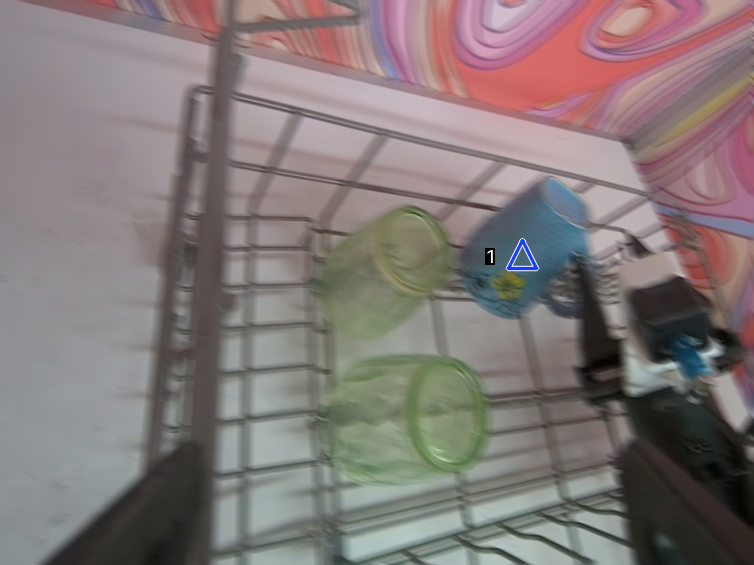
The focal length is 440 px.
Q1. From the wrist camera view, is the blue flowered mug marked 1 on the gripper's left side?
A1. No.

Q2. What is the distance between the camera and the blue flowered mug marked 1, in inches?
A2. 13.8in.

